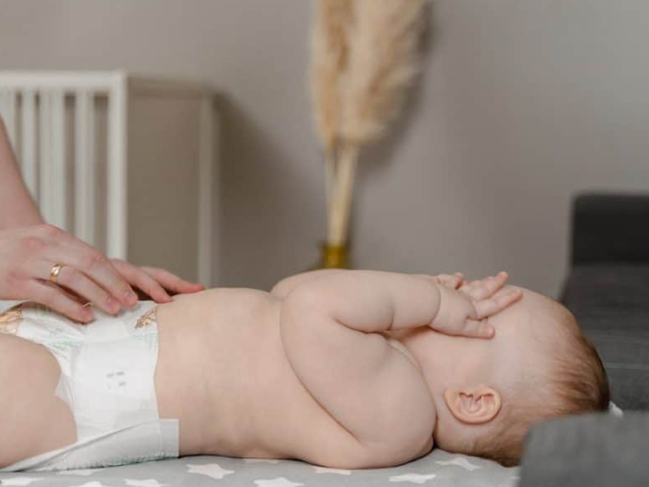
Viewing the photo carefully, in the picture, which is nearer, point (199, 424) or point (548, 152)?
point (199, 424)

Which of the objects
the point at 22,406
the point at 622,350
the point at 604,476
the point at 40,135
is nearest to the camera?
the point at 604,476

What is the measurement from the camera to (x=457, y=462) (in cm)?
132

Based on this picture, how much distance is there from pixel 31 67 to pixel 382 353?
2973mm

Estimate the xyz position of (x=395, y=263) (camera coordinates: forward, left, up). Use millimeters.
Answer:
(3821, -248, -71)

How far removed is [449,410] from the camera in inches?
53.3

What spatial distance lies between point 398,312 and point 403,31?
7.87 ft

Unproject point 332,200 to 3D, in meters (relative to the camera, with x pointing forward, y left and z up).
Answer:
(3.70, -0.03, 0.14)

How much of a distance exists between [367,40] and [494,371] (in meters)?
2.31

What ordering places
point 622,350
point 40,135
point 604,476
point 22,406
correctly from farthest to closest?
point 40,135, point 622,350, point 22,406, point 604,476

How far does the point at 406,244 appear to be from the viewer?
3.80 m

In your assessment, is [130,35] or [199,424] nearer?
[199,424]

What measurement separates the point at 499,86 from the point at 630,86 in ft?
1.38

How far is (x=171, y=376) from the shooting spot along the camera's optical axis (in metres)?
1.27

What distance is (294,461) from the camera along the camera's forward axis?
1323 mm

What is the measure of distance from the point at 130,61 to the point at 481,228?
1.37m

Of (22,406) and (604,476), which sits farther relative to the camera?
(22,406)

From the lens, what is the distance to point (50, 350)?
126cm

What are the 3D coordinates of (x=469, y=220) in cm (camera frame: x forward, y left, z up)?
(377, -49, 8)

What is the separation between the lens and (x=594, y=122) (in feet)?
12.0

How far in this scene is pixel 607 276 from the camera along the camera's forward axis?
2.83 meters

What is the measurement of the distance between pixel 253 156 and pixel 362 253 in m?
0.52

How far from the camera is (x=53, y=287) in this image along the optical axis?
126 centimetres
